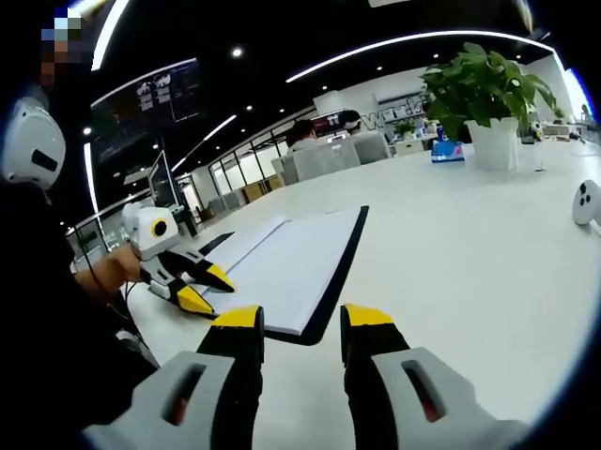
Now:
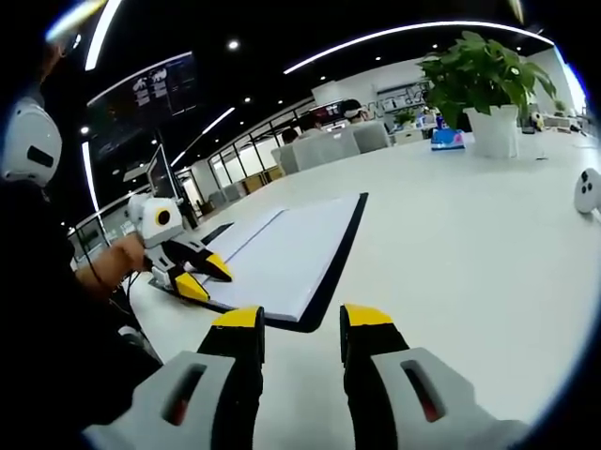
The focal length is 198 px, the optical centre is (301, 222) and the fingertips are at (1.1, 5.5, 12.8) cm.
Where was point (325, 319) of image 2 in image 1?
[327, 332]
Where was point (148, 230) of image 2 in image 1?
[144, 241]
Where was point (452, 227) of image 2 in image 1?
[450, 241]
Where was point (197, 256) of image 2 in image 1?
[196, 267]
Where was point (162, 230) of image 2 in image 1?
[159, 241]
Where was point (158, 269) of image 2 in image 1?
[157, 283]
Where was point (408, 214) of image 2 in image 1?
[408, 227]
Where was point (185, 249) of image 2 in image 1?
[183, 260]
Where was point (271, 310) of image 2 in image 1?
[274, 324]
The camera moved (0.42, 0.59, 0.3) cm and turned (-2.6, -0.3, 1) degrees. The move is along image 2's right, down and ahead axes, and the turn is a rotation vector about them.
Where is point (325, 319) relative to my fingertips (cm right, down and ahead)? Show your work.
In image 1: (327, 332)
Lens distortion: too large to triangulate
Estimated depth: about 14.2 cm
Right of the camera: about 1.9 cm
Down from the camera: about 7.7 cm
From the fingertips = (right, down, depth) - fingertips = (1.9, 7.7, 14.2) - (1.1, 5.5, 12.8) = (0.8, 2.2, 1.4) cm
Between the fingers? no
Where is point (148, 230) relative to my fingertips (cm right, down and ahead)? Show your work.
In image 1: (144, 241)
Lens distortion: too large to triangulate
Estimated depth: about 21.6 cm
Right of the camera: about -21.3 cm
Down from the camera: about 1.1 cm
From the fingertips = (right, down, depth) - fingertips = (-21.3, 1.1, 21.6) - (1.1, 5.5, 12.8) = (-22.4, -4.4, 8.8) cm
Between the fingers? no
